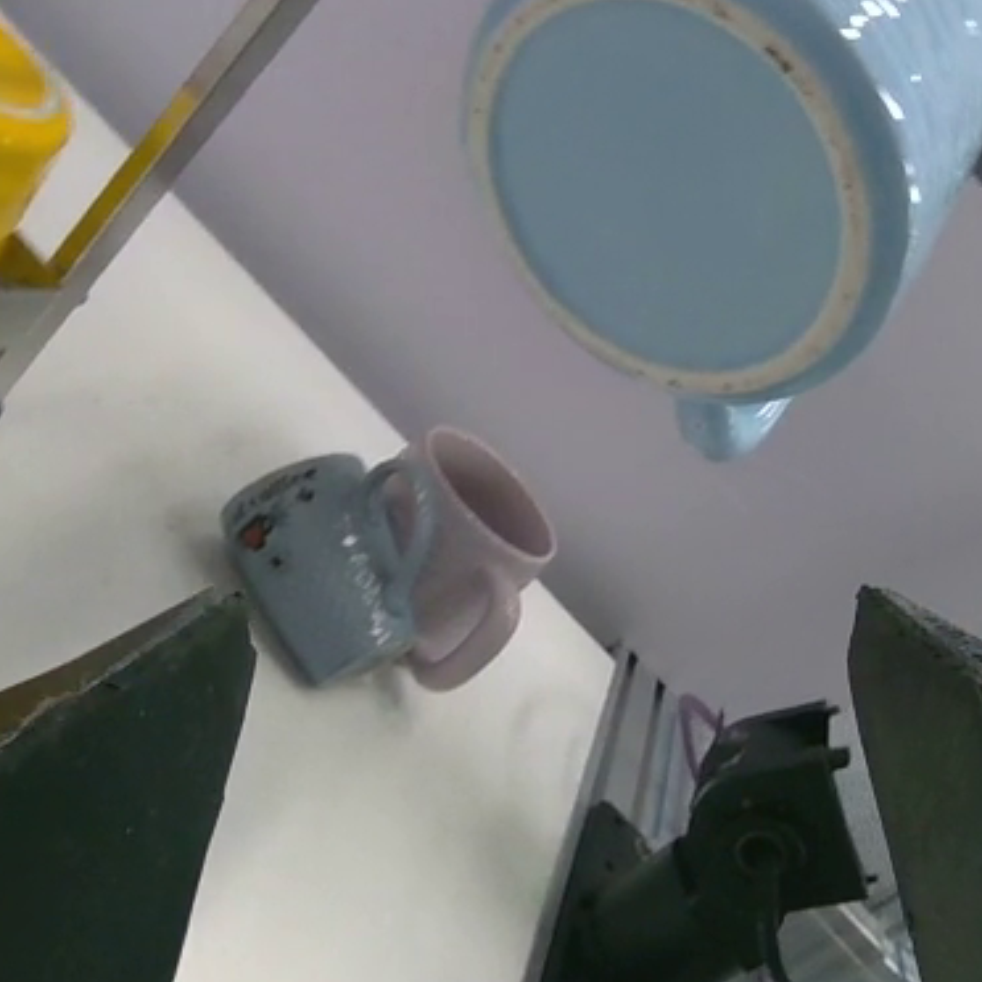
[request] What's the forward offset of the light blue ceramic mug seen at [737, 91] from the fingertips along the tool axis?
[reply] I'd say 8.9 centimeters.
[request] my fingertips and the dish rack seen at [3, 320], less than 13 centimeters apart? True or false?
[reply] False.
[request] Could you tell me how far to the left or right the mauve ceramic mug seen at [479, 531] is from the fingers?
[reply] Roughly 3.7 centimeters left for the mauve ceramic mug seen at [479, 531].
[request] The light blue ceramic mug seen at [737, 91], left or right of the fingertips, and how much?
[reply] Roughly 3.1 centimeters right.
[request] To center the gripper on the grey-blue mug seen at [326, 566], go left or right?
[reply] Hmm, left.
